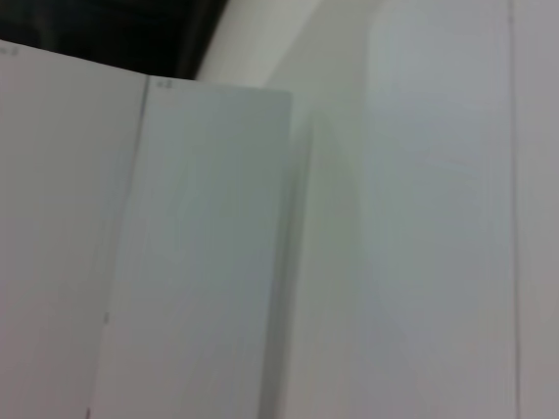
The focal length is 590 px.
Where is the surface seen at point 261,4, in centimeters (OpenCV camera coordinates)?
(-5.1, -60.1, 174.0)

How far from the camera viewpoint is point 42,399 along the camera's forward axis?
1.200m

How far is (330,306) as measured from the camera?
3.230 ft

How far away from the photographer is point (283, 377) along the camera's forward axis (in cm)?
115.8

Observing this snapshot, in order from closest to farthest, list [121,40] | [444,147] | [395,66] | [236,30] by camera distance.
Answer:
[444,147], [395,66], [236,30], [121,40]

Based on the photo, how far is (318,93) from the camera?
1180mm

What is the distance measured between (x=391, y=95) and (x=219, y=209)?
53.5 centimetres

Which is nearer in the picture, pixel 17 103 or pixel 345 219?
pixel 345 219

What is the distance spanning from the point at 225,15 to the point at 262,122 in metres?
1.102

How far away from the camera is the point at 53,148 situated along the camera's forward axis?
1281 millimetres

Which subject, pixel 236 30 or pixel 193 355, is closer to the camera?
pixel 193 355

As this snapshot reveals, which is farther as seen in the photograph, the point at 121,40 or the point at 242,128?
the point at 121,40

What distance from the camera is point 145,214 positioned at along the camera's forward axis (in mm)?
1281

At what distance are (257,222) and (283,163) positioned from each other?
0.143 m

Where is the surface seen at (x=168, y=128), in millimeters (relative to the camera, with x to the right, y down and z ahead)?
(-244, -179, 1315)

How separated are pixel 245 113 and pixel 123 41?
1775mm

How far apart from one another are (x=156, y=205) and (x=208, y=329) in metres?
0.288

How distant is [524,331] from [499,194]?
14.3cm

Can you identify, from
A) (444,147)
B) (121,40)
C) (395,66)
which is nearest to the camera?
(444,147)

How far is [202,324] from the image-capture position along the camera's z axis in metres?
1.248

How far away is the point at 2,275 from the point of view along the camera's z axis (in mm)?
1222

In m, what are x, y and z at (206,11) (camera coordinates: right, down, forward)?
(-0.282, -0.764, 2.292)

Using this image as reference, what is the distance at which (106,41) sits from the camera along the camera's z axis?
9.445ft
